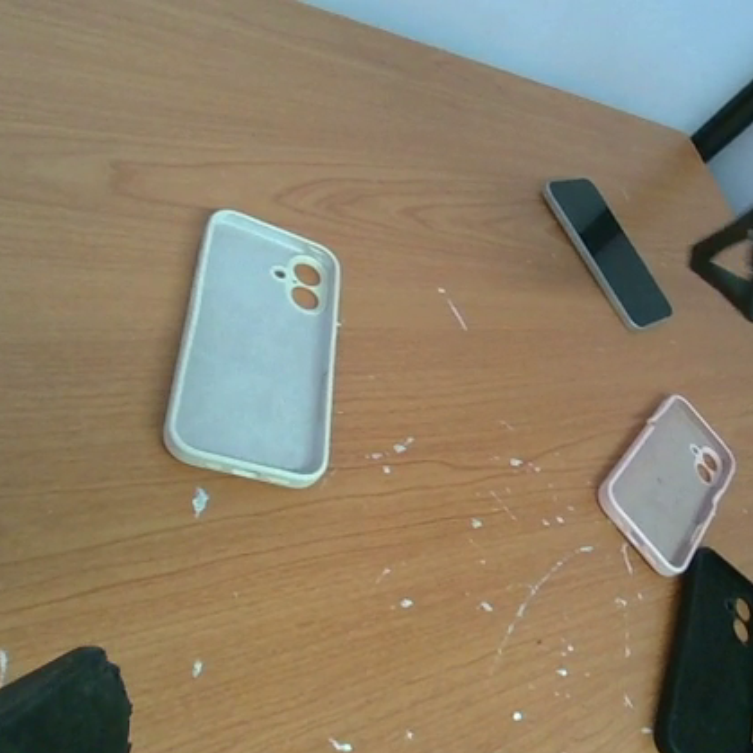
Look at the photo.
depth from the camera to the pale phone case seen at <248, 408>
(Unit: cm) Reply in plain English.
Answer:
From the viewpoint of this photo, the pale phone case seen at <248, 408> is 33.9 centimetres away.
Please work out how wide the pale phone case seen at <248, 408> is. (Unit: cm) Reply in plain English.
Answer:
To grasp the pale phone case seen at <248, 408>, the gripper must open about 7.7 centimetres.
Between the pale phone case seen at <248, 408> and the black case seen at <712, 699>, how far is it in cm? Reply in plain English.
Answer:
A string stretched from the black case seen at <712, 699> to the pale phone case seen at <248, 408> would measure 32.2 centimetres.
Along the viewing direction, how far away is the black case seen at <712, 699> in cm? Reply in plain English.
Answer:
From the lens, the black case seen at <712, 699> is about 42.5 centimetres away.
